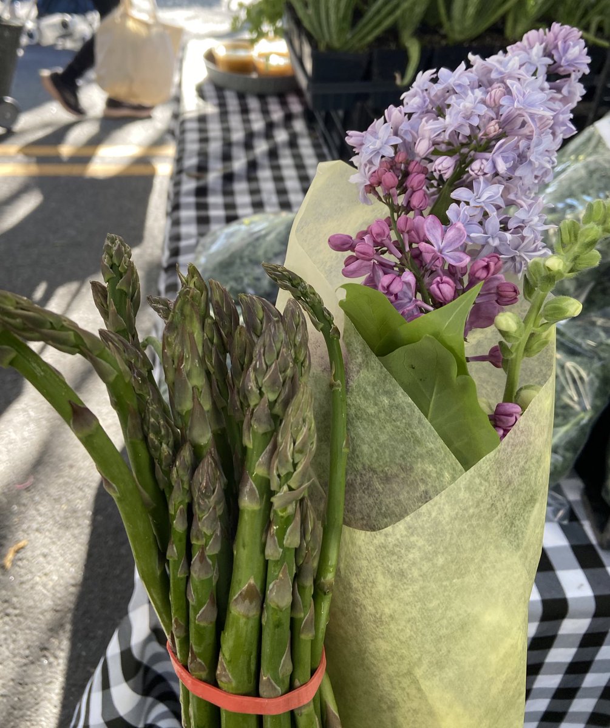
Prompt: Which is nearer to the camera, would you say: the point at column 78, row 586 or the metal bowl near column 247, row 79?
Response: the point at column 78, row 586

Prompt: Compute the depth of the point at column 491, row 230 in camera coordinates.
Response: approximately 61.0cm

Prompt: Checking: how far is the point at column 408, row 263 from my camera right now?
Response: approximately 62.5cm

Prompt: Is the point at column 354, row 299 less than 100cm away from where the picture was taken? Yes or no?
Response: yes

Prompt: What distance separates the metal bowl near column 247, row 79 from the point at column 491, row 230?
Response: approximately 192.7cm

